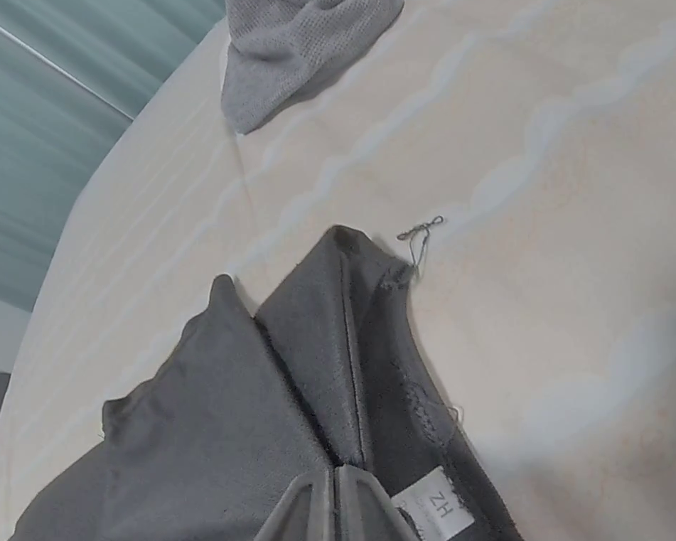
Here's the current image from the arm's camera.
In this photo, does the surface at (148, 318) lie less than 200 mm from the point the shot was taken from? Format: JSON Answer: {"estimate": false}
Say which is more distant from the camera: the surface at (463, 304) or the surface at (50, 42). Format: JSON Answer: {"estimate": "surface at (50, 42)"}
For this image, is the surface at (174, 463) less than 120 mm away from the camera? Format: JSON Answer: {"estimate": false}
Need to know if the surface at (582, 421) is further from the camera than the surface at (298, 353). Format: JSON Answer: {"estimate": false}
What's the 3D distance the surface at (174, 463) to the surface at (50, 42), in millimetres? Format: JSON Answer: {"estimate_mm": 1689}
